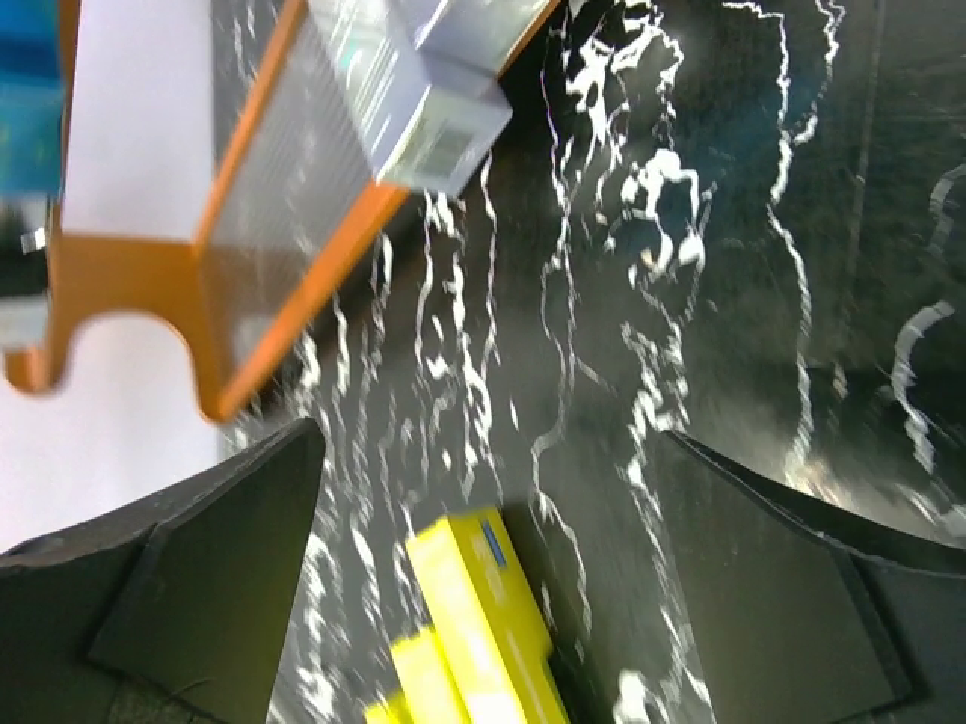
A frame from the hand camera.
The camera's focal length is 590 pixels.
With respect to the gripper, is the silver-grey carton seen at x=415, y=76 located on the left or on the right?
left
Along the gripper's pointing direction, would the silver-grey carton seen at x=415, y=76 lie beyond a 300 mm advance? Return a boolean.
false
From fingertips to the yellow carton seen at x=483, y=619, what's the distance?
about 4.8 in
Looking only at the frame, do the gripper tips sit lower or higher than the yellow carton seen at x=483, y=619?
higher
